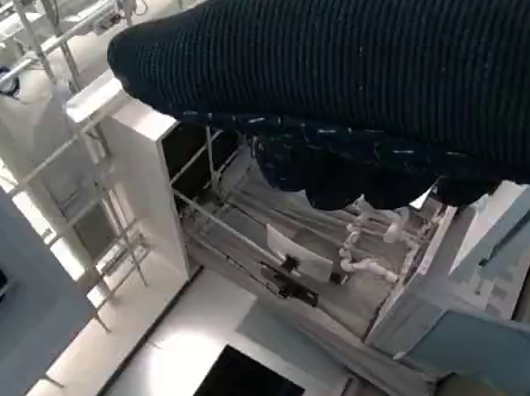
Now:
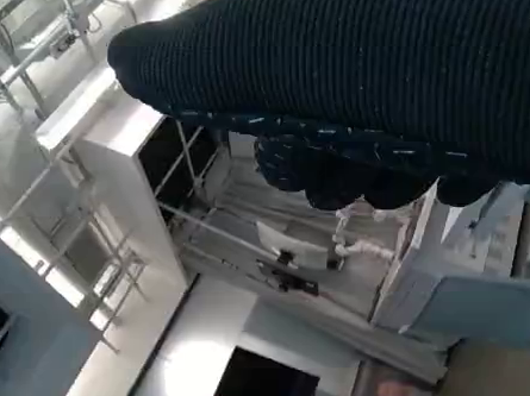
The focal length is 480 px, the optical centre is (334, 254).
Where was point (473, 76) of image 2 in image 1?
on the gripper
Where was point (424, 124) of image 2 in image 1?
on the gripper
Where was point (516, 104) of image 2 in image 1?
on the gripper
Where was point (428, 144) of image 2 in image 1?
on the gripper
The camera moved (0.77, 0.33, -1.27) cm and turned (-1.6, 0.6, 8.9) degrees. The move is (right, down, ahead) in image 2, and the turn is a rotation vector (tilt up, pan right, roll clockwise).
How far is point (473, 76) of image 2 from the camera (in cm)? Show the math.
Same point in image 1: it moves with the camera, so can't triangulate
Estimated depth ≈ 7.0 cm
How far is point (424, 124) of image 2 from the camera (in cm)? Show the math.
Same point in image 1: it moves with the camera, so can't triangulate
Estimated depth ≈ 7.5 cm
